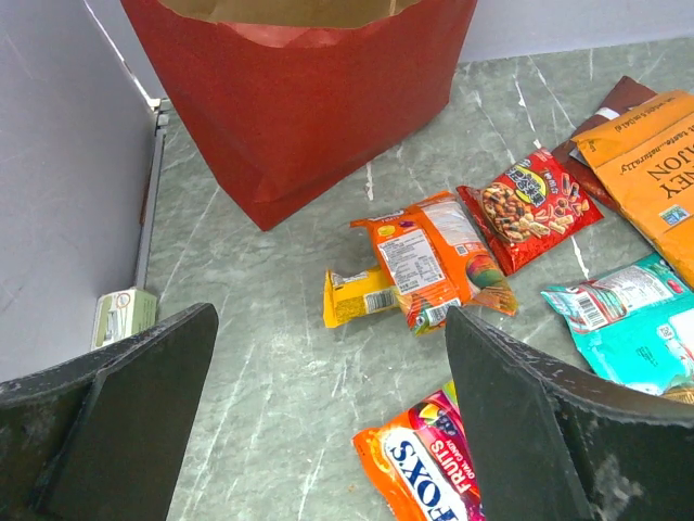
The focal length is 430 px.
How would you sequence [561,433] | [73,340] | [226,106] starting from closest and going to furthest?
[561,433] → [226,106] → [73,340]

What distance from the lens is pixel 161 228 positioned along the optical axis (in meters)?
0.54

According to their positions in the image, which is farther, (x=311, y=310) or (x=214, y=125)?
(x=311, y=310)

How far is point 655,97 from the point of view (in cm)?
52.3

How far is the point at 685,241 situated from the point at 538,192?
15.3 cm

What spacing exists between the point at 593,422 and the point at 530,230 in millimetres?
446

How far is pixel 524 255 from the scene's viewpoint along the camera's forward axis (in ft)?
1.53

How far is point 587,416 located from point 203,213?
531 mm

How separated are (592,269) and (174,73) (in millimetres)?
472

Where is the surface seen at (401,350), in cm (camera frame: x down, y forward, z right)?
(9.1, 44.8, 5.9)

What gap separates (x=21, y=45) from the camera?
391 millimetres

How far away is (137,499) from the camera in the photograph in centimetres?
9.1

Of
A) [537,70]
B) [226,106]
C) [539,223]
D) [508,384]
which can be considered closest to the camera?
[508,384]

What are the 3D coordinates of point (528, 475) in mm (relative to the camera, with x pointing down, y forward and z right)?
(42, 83, 36)

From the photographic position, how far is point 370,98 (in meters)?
0.38

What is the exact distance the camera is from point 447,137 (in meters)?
0.56

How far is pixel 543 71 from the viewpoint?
0.60 m

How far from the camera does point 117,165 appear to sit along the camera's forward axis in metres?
0.53

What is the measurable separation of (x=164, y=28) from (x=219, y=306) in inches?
11.02

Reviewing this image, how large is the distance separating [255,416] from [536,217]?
37.1cm

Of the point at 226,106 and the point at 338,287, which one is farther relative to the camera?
the point at 338,287

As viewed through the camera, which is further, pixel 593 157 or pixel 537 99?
pixel 537 99

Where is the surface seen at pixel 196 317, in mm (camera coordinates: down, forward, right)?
(16, 124, -44)
